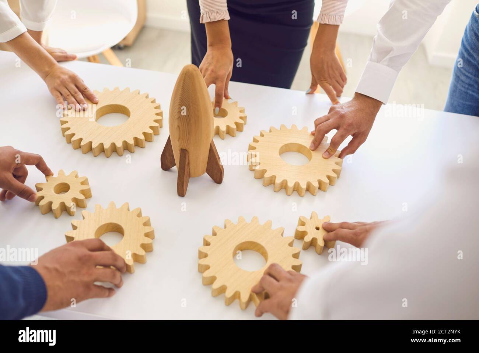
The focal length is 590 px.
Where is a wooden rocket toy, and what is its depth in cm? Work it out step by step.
Pixel: (191, 131)
Edges: (184, 195), (188, 65)
Span in the image = sqrt((188 - 184)^2 + (195 - 65)^2) = 130 px
True span ≈ 23.3 cm
Depth = focal length * true span / span in the image = 590 * 23.3 / 130 = 105.7 cm
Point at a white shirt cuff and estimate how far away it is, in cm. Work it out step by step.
Pixel: (377, 81)
Edges: (366, 95), (389, 67)
Span in the image = sqrt((389 - 366)^2 + (95 - 67)^2) = 36 px
True span ≈ 7.4 cm
Depth = focal length * true span / span in the image = 590 * 7.4 / 36 = 121.3 cm
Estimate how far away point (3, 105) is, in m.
1.25
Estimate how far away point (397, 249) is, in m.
0.83
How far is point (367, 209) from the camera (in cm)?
110.5
